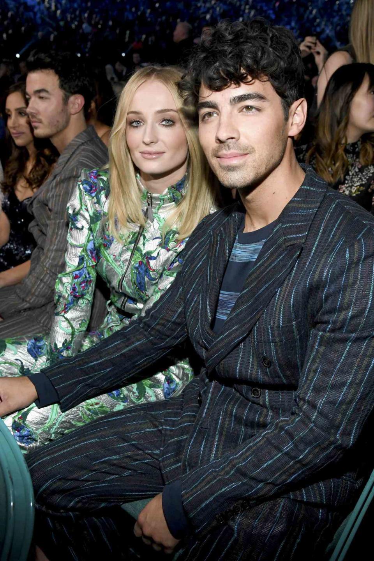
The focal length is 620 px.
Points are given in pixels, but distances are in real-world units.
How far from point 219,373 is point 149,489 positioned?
0.35 m

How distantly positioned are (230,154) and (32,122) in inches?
77.1

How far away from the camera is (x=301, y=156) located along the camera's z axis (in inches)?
117

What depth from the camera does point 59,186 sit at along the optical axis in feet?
8.61

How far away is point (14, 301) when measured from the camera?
103 inches

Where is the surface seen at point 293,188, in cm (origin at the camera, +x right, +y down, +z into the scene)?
(26, -22, 152)

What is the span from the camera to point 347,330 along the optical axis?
1.26m

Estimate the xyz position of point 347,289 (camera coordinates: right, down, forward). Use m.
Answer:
(0.33, 0.02, 1.27)

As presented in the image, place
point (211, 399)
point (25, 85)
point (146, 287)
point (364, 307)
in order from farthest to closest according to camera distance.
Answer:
1. point (25, 85)
2. point (146, 287)
3. point (211, 399)
4. point (364, 307)

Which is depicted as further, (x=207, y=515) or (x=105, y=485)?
(x=105, y=485)

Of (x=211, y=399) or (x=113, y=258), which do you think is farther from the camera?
(x=113, y=258)

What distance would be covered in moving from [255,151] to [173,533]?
88 cm

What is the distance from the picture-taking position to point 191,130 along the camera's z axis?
202 cm

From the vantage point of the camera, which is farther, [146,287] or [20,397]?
[146,287]

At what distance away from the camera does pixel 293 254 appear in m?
1.38

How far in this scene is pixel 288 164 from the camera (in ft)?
5.04

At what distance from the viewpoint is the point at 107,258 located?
6.84 feet

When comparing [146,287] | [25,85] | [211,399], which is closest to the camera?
[211,399]

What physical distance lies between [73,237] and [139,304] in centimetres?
32

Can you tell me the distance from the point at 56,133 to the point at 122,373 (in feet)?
6.01

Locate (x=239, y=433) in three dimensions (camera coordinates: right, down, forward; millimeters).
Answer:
(122, 355, 1448)

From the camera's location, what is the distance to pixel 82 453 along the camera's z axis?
1.57 meters

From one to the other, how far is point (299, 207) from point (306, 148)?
1653 mm
